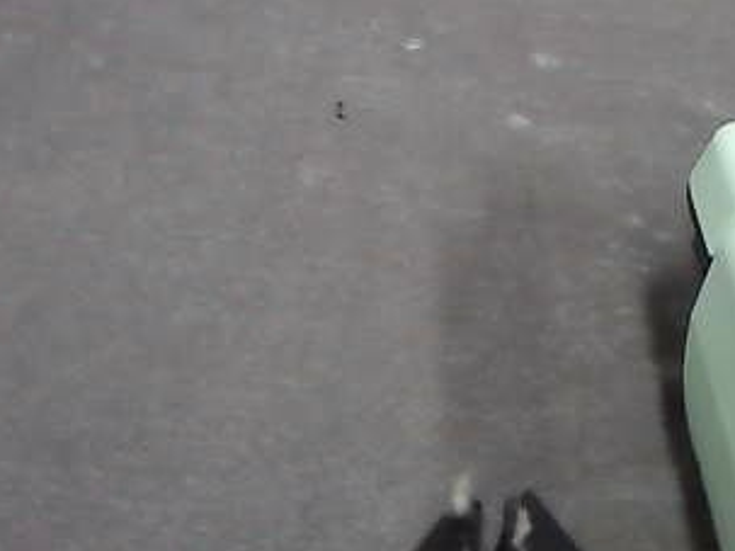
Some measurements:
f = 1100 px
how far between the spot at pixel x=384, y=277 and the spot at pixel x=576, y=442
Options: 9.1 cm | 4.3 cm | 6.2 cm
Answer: 9.1 cm
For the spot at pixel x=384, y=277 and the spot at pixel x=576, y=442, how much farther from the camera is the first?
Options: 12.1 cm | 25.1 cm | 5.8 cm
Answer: 5.8 cm
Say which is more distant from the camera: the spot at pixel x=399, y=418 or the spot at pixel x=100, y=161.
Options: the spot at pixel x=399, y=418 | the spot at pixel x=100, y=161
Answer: the spot at pixel x=100, y=161
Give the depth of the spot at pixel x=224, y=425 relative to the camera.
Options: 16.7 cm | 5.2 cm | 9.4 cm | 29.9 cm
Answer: 29.9 cm
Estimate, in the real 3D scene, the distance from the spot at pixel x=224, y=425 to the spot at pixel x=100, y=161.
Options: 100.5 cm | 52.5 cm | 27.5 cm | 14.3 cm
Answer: 14.3 cm
